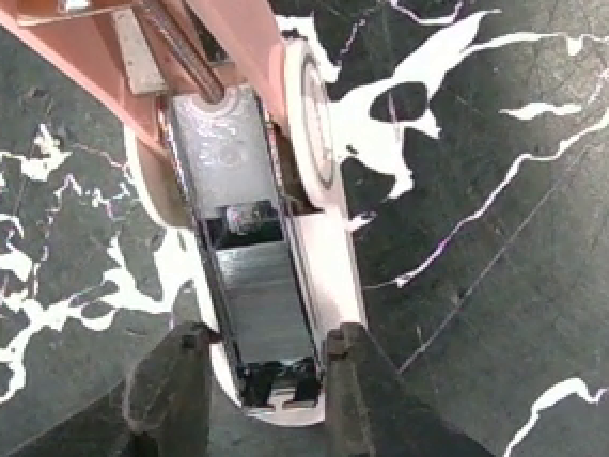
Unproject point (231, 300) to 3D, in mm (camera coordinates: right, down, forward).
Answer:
(-12, 12, 150)

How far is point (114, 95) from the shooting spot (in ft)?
0.40

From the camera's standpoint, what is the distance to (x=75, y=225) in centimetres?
16.9

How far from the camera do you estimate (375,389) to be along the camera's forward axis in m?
0.11

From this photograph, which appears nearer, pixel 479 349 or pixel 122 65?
pixel 122 65

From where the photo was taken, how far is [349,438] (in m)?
0.10

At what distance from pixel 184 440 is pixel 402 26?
0.242 feet

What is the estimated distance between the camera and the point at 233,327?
5.95 inches

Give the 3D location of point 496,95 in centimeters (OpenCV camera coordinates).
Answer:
(3.1, -2.2, 15.1)

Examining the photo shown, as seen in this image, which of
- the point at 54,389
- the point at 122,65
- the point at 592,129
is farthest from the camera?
the point at 54,389

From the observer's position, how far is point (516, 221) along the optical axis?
0.16 m

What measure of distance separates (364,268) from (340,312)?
0.01 meters

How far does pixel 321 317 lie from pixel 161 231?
0.112 ft

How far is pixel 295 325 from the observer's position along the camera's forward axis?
0.491ft

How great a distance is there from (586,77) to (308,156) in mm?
47

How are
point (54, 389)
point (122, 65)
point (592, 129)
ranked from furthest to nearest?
point (54, 389) → point (592, 129) → point (122, 65)

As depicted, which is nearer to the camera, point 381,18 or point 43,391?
point 381,18

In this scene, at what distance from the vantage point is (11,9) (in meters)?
0.10

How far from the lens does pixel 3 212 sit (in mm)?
171

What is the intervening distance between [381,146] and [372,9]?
0.02 m

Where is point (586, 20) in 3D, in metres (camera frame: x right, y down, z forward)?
(0.045, -0.033, 0.146)

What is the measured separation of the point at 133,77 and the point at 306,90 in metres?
0.03
